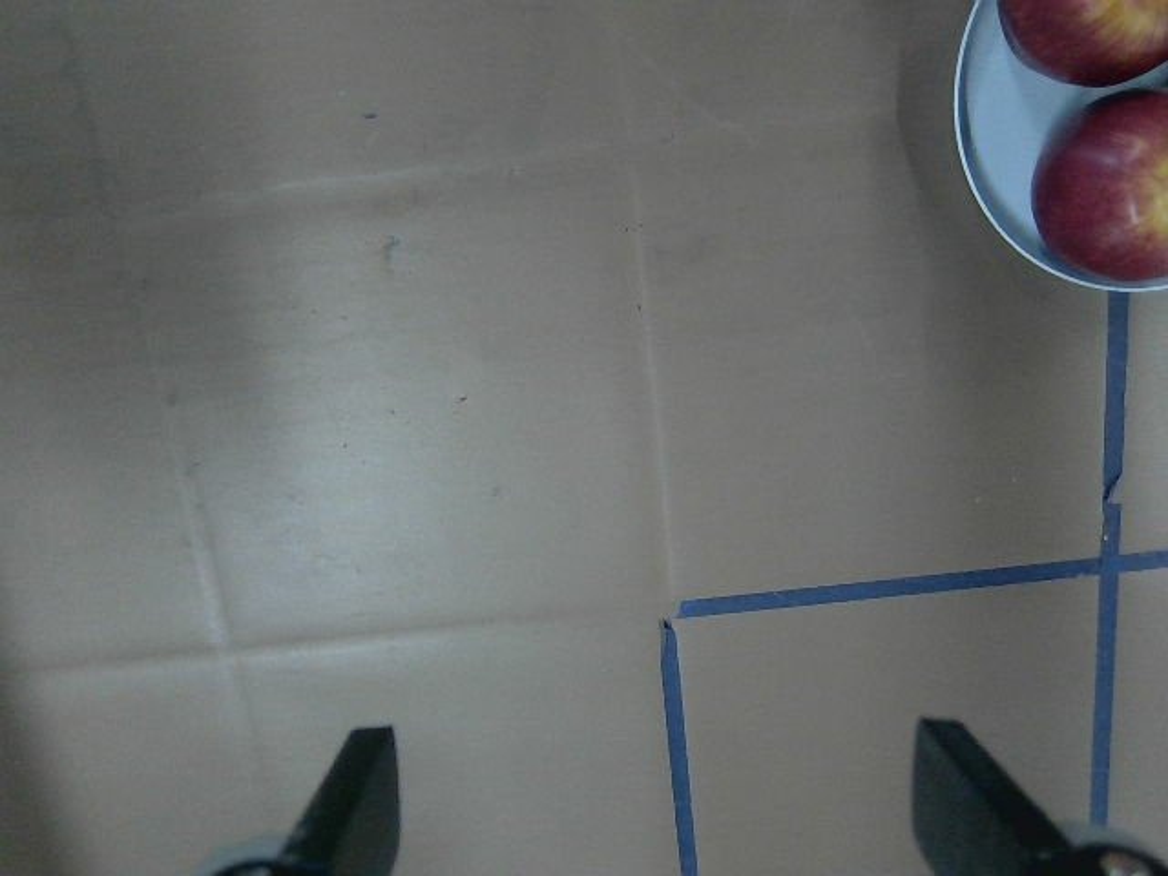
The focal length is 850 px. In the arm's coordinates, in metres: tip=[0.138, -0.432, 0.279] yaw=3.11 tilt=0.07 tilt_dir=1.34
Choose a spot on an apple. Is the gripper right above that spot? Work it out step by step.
Apple: pixel (1101, 174)
Going straight down, the gripper lands at: (623, 456)
Offset right in the picture ≈ 0.193 m
Offset up in the picture ≈ 0.127 m
Picture right, in the arm's axes = (cos(yaw), sin(yaw)) = (cos(3.11), sin(3.11)) = (-1.000, 0.032)
Picture up, in the arm's axes = (-sin(yaw), cos(yaw)) = (-0.032, -1.000)
Move = offset right × picture right + offset up × picture up = 0.193 × (-1.000, 0.032) + 0.127 × (-0.032, -1.000) = (-0.197, -0.121) m
New position = tip + move = (0.138, -0.432) + (-0.197, -0.121) = (-0.059, -0.553) m
Distance to move = √((-0.197)² + (-0.121)²) = 0.231 m
Lined up (within 0.02 m)? 0.231 ≥ 0.02, so no
